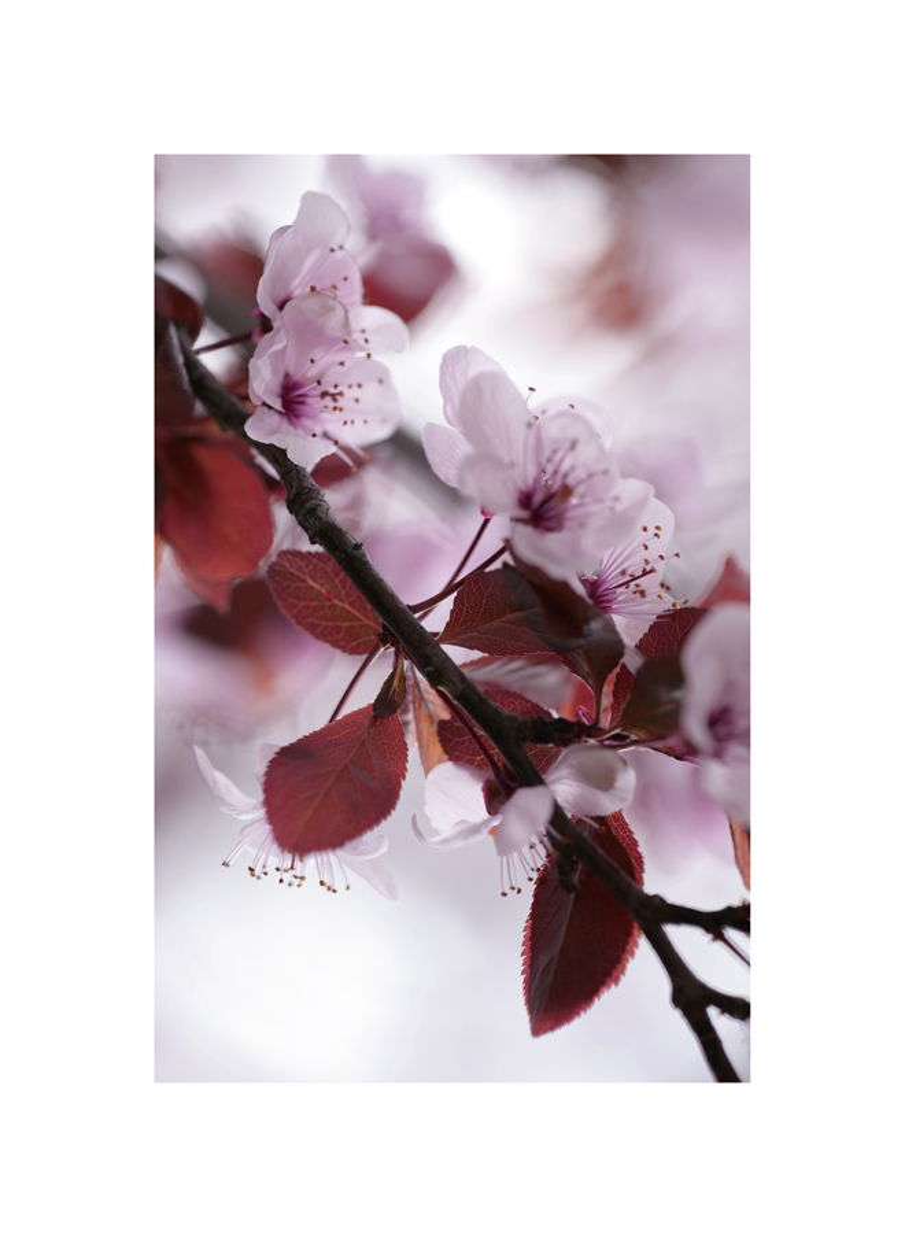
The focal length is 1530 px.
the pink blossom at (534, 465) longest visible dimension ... 2.9 cm
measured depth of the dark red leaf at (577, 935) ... 19.5 cm
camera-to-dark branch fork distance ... 18.8 cm
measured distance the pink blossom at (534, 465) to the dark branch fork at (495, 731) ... 3.3 cm
